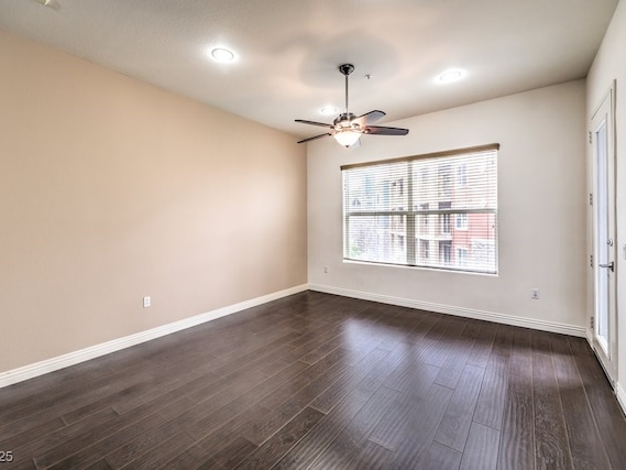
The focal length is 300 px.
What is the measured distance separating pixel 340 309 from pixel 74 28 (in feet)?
13.7

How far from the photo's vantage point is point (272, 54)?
274 centimetres

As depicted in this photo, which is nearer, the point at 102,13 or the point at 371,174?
the point at 102,13

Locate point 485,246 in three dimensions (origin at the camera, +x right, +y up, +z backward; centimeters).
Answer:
(225, -14, -399)

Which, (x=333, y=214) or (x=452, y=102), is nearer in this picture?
(x=452, y=102)

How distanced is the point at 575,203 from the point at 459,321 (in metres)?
1.87

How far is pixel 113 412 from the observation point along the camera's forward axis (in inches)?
80.3

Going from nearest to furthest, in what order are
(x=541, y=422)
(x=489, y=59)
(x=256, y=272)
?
1. (x=541, y=422)
2. (x=489, y=59)
3. (x=256, y=272)

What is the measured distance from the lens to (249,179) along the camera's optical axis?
14.9 feet

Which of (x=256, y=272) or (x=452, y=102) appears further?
(x=256, y=272)

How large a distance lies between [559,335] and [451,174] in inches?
89.5

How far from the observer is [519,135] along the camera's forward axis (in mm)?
3705

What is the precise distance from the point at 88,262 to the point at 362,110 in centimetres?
377

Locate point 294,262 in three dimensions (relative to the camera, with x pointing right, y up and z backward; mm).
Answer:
(-351, -500, -5405)

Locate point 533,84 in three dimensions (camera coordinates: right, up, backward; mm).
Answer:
(2479, 1704, -3466)

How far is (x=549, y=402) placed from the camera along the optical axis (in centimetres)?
221

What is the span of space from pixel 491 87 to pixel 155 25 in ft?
11.6

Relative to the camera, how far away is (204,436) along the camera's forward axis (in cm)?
182

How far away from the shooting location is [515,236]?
3765 mm

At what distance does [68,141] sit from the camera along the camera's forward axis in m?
2.69

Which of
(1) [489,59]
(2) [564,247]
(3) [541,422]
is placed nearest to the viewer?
(3) [541,422]

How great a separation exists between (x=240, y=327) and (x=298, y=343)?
35.4 inches

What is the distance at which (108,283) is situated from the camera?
9.79ft
